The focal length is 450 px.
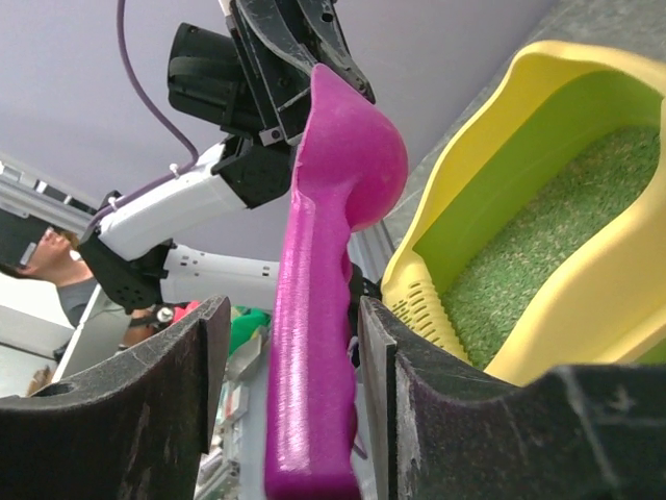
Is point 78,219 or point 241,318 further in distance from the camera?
point 241,318

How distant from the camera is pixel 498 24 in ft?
2.348

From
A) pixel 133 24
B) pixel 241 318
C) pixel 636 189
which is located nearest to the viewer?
pixel 636 189

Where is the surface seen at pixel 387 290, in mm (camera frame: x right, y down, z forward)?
(66, 49, 558)

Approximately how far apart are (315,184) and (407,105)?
2.149ft

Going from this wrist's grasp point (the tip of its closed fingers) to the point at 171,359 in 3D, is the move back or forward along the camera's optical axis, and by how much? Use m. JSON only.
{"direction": "back", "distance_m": 0.058}

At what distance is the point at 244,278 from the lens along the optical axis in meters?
0.568

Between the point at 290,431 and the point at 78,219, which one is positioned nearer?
the point at 290,431

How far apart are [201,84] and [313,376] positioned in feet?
1.027

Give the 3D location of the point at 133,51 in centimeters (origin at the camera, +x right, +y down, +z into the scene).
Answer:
(-31.4, -31.2, 69.1)

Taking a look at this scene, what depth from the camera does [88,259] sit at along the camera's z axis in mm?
511

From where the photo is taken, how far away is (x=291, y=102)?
28.6 cm

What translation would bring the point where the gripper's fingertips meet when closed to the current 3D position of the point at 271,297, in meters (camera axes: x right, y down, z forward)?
(-0.067, 0.043, 0.428)

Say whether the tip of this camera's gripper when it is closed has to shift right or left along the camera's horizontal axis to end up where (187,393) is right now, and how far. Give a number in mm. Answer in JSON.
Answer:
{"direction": "left", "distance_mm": 19}

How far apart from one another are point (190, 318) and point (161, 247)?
47.0cm

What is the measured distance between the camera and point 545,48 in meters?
0.412

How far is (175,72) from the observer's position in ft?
1.154

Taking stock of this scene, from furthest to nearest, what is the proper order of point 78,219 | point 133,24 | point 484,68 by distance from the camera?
point 78,219 > point 484,68 > point 133,24

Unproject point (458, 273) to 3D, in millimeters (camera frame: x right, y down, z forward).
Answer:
(161, 30, 591)

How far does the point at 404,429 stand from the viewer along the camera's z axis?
0.253 feet

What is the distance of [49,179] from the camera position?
0.796 meters

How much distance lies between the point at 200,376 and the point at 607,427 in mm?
93

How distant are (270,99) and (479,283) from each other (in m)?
0.361

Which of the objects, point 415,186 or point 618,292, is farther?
point 415,186

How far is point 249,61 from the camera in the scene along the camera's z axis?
30.3 cm

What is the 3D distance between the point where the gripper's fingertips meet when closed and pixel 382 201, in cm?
6.4

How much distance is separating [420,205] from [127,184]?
1.859 ft
